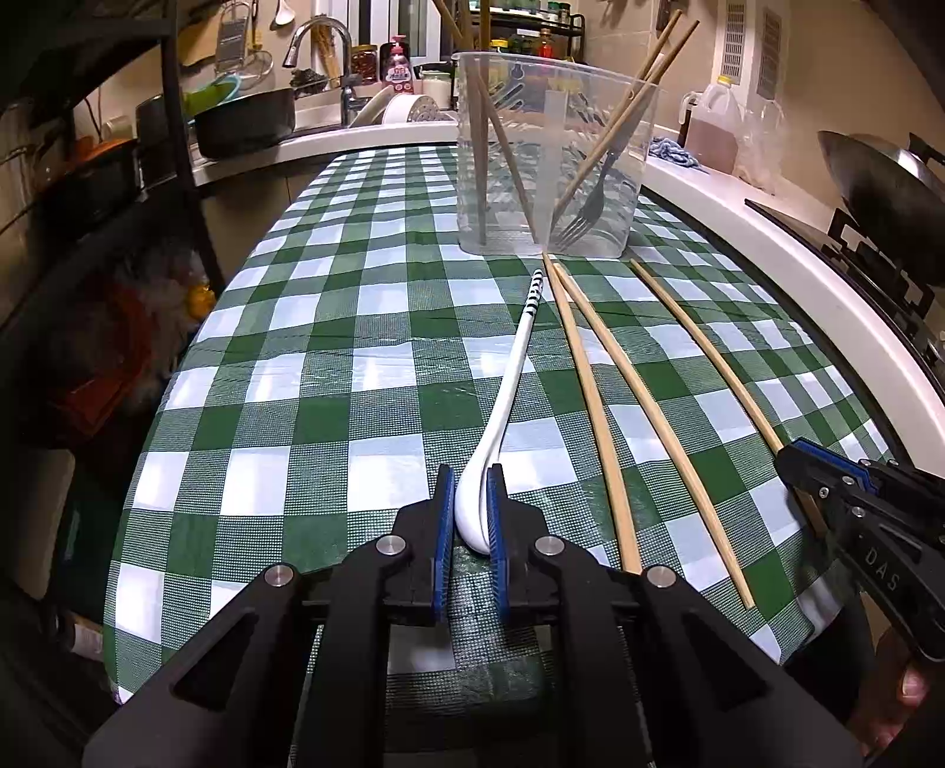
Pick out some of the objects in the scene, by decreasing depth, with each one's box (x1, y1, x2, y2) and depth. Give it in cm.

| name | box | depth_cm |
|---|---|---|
| blue cloth | [650, 137, 708, 173] | 47.2 |
| black pot | [194, 88, 295, 160] | 43.6 |
| metal fork | [555, 148, 623, 249] | 24.6 |
| clear plastic container | [456, 52, 659, 258] | 19.0 |
| wooden chopstick | [552, 19, 699, 227] | 18.3 |
| wooden chopstick | [630, 259, 827, 538] | 16.1 |
| wooden chopstick | [542, 251, 643, 574] | 10.8 |

